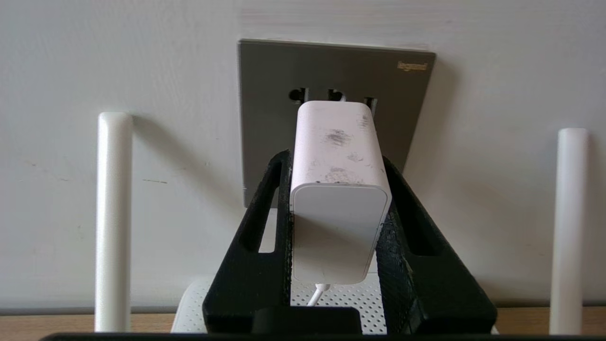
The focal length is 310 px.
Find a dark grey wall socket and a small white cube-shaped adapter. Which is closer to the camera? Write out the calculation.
Dark grey wall socket: pixel (293, 72), depth ≈ 13.6 cm
Small white cube-shaped adapter: pixel (339, 185), depth ≈ 9.2 cm
Compare the depths: 9.2 < 13.6
Closer: small white cube-shaped adapter
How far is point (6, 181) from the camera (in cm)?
16.6
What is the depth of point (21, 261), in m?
0.196
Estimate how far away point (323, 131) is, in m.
0.110
